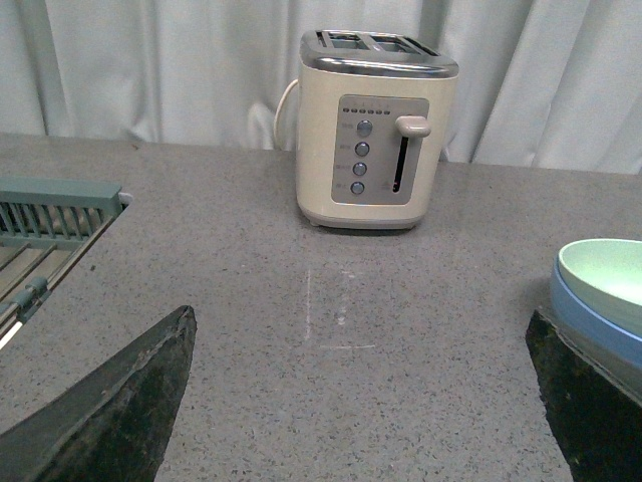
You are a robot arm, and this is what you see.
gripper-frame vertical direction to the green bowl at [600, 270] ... down
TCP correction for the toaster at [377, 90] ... right by 4 cm, up by 1 cm
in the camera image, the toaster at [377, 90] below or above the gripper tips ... above
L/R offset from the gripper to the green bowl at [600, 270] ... right by 26 cm
